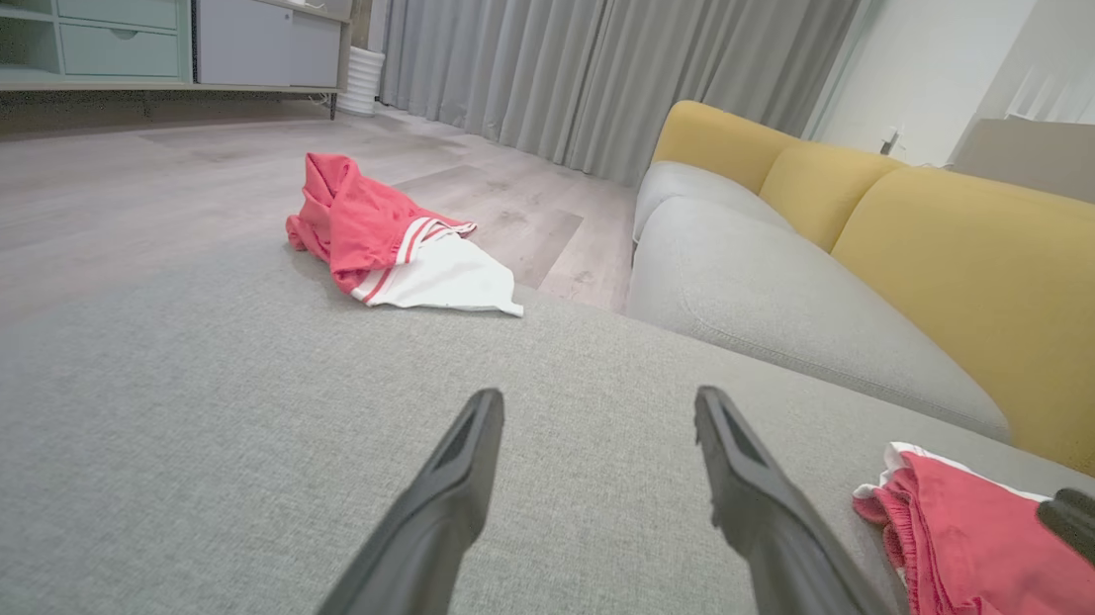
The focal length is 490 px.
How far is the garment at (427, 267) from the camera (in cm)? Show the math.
Actual size ≈ 18.9 cm
Edge pixels: (306, 203), (518, 316)
Apparent size = √((518 - 306)² + (316 - 203)²) = 240 px
Distance from the camera = focal length · actual size / apparent size = 490 · 18.9 / 240 = 38.6 cm
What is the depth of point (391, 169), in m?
2.074
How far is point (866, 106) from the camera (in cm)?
247.5
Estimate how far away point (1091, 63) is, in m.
1.464
